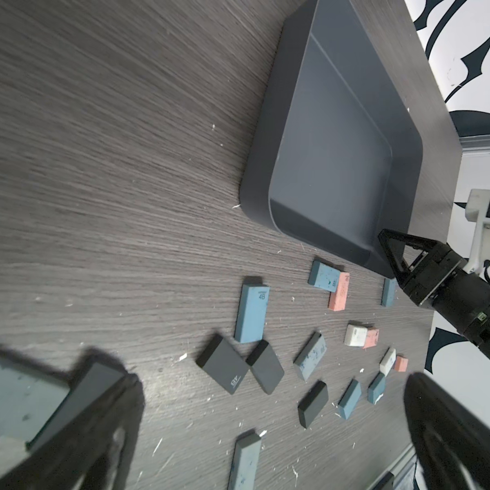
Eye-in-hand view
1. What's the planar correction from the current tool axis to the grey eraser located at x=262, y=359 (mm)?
left: 5, down: 113
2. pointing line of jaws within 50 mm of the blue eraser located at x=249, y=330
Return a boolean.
false
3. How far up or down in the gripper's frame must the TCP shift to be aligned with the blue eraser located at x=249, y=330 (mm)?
down: 80
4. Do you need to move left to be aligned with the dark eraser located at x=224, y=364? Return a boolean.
true
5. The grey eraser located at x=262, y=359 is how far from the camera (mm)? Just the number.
242
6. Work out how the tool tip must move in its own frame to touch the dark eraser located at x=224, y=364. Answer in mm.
left: 34, down: 91, forward: 84
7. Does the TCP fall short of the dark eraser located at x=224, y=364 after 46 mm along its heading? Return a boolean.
true
